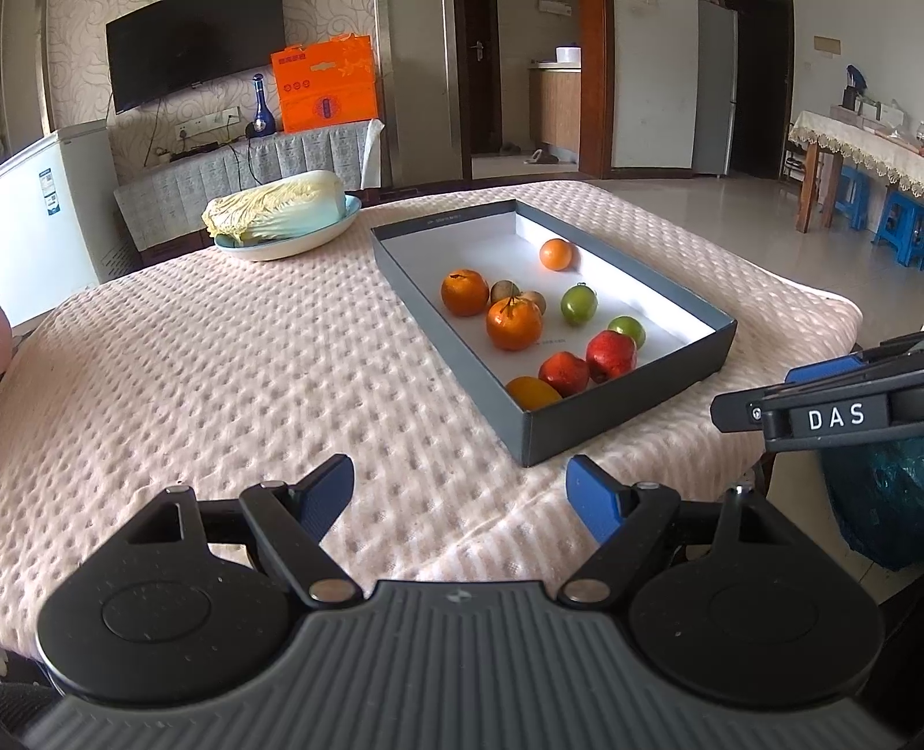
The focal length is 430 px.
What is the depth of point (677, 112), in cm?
241.5
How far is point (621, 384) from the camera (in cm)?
21.8
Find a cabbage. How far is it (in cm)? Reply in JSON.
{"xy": [300, 204], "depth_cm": 47.9}
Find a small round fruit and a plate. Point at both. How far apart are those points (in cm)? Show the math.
Small round fruit: pixel (463, 290), depth ≈ 32.8 cm
Plate: pixel (280, 248), depth ≈ 46.0 cm
Difference across the image ≈ 22.5 cm
Depth difference = 46.0 − 32.8 = 13.2 cm
Distance = √(difference across the image² + depth difference²) = √(22.5² + 13.2²) = 26.1 cm
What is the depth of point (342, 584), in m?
0.06
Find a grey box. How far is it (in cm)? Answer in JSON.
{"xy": [534, 436], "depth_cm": 20.8}
